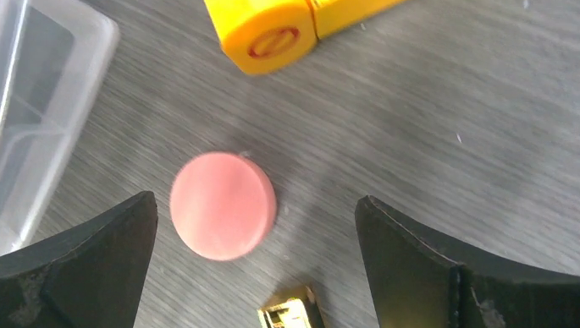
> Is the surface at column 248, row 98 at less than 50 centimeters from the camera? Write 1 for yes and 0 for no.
1
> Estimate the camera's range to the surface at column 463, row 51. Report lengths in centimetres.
17
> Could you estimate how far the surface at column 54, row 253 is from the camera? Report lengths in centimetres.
8
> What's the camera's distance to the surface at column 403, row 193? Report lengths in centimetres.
18
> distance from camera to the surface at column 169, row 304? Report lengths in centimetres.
21
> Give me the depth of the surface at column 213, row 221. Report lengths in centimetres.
18
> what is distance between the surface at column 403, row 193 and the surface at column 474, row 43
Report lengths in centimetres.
7
